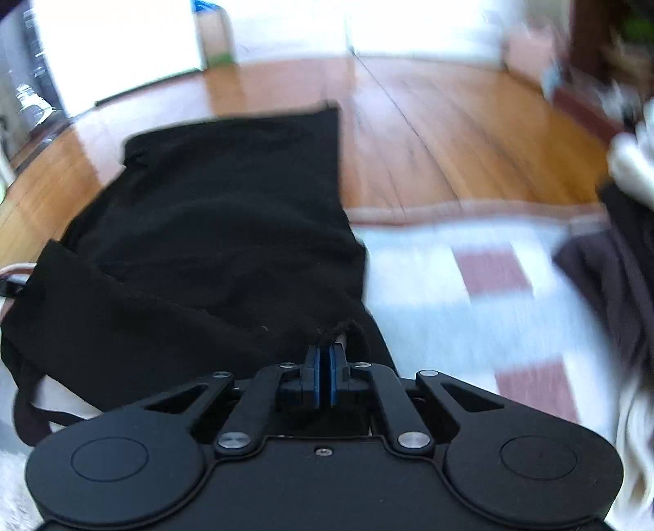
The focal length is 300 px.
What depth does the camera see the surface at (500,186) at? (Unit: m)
around 0.348 m

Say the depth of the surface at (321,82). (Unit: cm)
around 66.6 cm

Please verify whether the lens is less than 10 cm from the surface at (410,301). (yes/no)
no

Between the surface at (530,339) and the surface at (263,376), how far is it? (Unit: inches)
around 9.1 in

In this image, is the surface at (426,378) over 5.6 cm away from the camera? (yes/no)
yes

